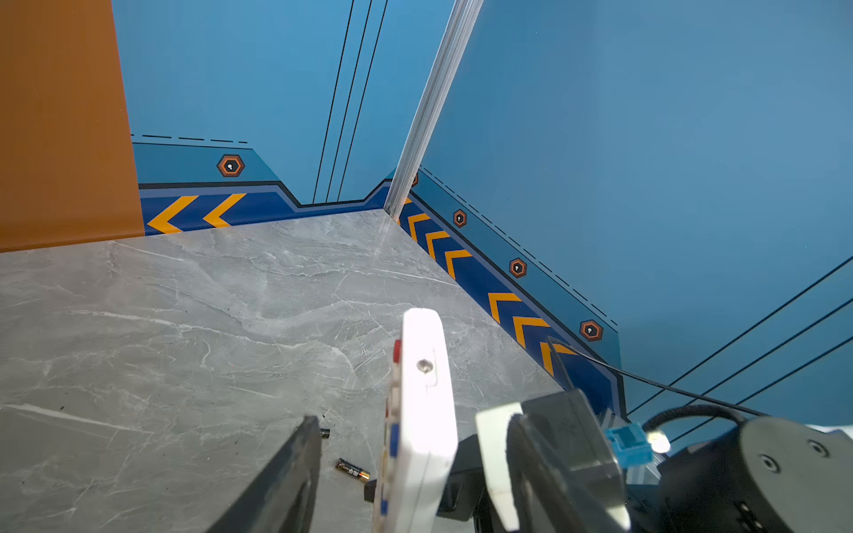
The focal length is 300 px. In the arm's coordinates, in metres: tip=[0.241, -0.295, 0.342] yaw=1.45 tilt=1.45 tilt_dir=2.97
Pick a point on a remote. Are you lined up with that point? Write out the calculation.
Remote: at (422, 415)
Going straight down, the gripper lands at: (413, 433)
Gap right in the image ~ -0.005 m, after correcting for the viewing angle (in raw pixels, the point is right of the landing spot)
Gap up in the image ~ -0.006 m, after correcting for the viewing angle (in raw pixels, the point is above the landing spot)
Image right, in the arm's axes = (cos(yaw), sin(yaw)) = (cos(1.45), sin(1.45)) = (0.121, 0.993)
Image up, in the arm's axes = (-sin(yaw), cos(yaw)) = (-0.993, 0.121)
Move = gap right * image right + gap up * image up = -0.005 * (0.121, 0.993) + (-0.006) * (-0.993, 0.121) = (0.005, -0.006) m
Target = tip + move = (0.241, -0.295) + (0.005, -0.006) = (0.246, -0.301) m
Length of the move = sqrt(0.005**2 + (-0.006)**2) = 0.008 m
Lined up (within 0.02 m)? 0.008 < 0.02, so yes
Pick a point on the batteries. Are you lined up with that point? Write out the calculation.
Batteries: at (353, 470)
Going straight down, the gripper lands at: (413, 433)
Gap right in the image ~ 0.054 m, after correcting for the viewing angle (in raw pixels, the point is left of the landing spot)
Gap up in the image ~ 0.121 m, after correcting for the viewing angle (in raw pixels, the point is below the landing spot)
Image right, in the arm's axes = (cos(yaw), sin(yaw)) = (cos(1.45), sin(1.45)) = (0.121, 0.993)
Image up, in the arm's axes = (-sin(yaw), cos(yaw)) = (-0.993, 0.121)
Move = gap right * image right + gap up * image up = 0.054 * (0.121, 0.993) + 0.121 * (-0.993, 0.121) = (-0.114, 0.068) m
Target = tip + move = (0.241, -0.295) + (-0.114, 0.068) = (0.127, -0.227) m
Length of the move = sqrt((-0.114)**2 + 0.068**2) = 0.133 m
Lined up (within 0.02 m)? 0.133 >= 0.02, so no
